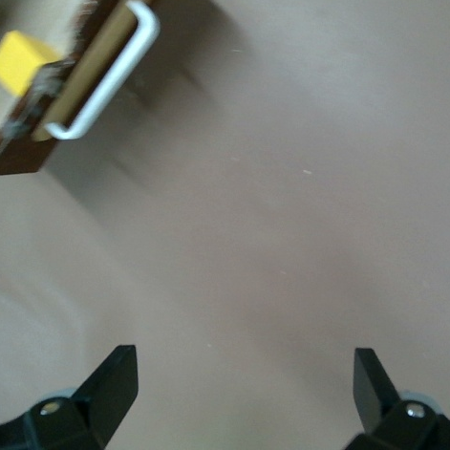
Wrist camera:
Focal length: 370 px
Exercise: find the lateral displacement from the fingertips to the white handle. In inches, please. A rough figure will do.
left: 4 inches
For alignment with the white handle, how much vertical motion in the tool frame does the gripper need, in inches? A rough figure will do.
up: 9 inches
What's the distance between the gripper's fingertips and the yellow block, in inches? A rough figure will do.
16 inches
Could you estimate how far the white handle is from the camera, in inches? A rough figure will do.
15 inches
